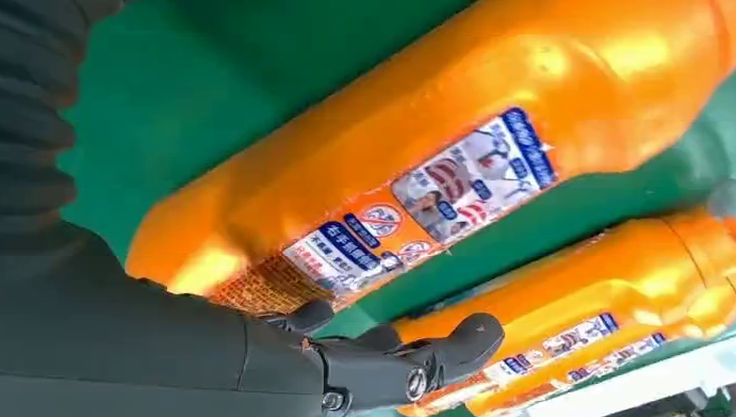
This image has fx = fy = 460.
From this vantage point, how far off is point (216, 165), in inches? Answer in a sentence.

Looking through the camera, point (216, 165) is about 8.7 in away.

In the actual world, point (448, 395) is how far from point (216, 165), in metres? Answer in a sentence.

The estimated distance from point (216, 165) to point (448, 395) is 0.242 m.

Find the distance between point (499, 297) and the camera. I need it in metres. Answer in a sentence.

In this image, the depth of point (499, 297) is roughly 0.320 m.

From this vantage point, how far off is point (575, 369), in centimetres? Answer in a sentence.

Point (575, 369) has a depth from the camera of 36.8 cm.

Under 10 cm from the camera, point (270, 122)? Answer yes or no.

No.

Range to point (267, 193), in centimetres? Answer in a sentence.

The camera is separated from point (267, 193) by 18.4 cm.

